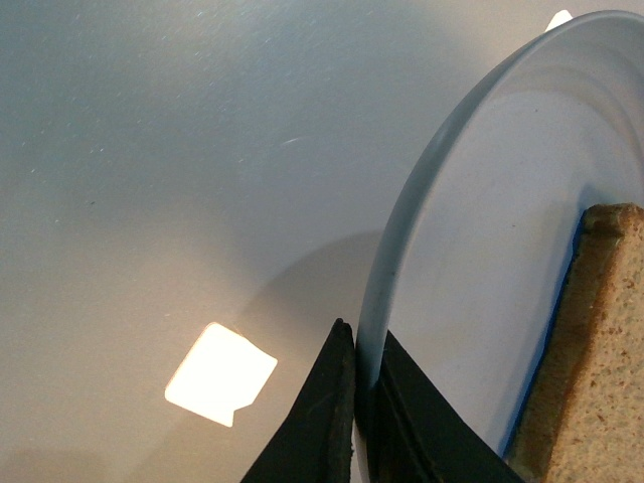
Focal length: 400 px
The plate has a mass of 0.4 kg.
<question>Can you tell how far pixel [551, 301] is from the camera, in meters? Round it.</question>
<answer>I'd estimate 0.15 metres.</answer>
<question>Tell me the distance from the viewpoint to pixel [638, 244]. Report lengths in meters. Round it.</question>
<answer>Close to 0.15 metres.</answer>
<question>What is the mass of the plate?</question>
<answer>The plate has a mass of 0.4 kg.</answer>
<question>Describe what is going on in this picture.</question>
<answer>Dark gripper fingers are at the edge of a pale plate that holds a brown, bread-like slice with a blue edge showing beside it. The plate is over a smooth greyish surface with small marks, soft shadows and a bright patch of light.</answer>
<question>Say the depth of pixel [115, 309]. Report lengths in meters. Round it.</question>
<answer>About 0.17 metres.</answer>
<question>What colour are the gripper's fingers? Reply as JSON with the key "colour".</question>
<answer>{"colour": "black"}</answer>
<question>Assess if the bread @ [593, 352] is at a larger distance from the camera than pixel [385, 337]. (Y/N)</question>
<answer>Y</answer>
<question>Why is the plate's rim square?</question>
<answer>It isn't square; the rim is curved.</answer>
